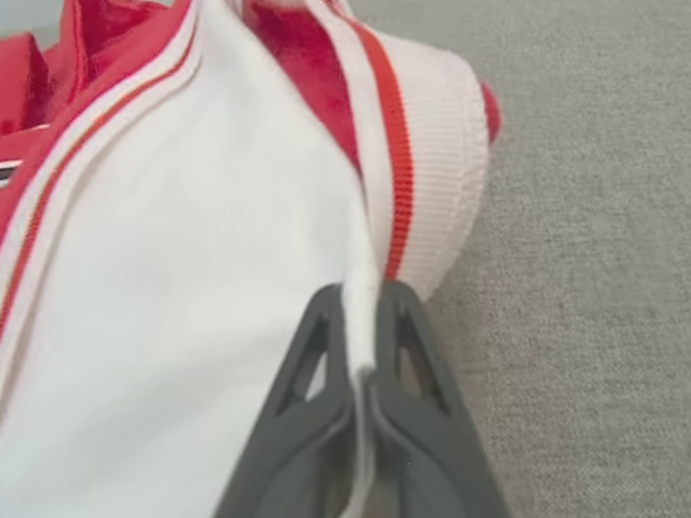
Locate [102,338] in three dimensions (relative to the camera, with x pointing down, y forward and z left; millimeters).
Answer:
(14, 131, 43)

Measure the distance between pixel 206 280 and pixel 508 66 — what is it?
0.630ft

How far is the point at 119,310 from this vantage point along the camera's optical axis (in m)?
0.13

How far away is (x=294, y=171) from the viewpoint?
0.419 feet

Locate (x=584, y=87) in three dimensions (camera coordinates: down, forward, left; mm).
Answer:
(-62, 259, -86)

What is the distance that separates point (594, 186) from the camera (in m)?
0.21

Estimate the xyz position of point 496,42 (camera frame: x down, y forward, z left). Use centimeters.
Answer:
(-9.0, 30.2, -6.3)

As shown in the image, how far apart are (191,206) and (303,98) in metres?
0.03

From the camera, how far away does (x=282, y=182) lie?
0.421 ft

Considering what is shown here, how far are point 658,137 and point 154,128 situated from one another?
0.16 m

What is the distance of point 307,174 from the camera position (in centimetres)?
12.5

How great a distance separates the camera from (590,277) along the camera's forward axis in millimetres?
186

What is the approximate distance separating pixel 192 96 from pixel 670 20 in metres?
0.23

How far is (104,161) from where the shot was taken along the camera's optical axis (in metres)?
0.15

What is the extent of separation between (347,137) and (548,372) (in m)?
0.08

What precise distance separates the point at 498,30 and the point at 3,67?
0.19m

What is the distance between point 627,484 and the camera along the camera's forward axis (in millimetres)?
144

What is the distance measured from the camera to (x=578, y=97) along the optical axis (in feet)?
0.83
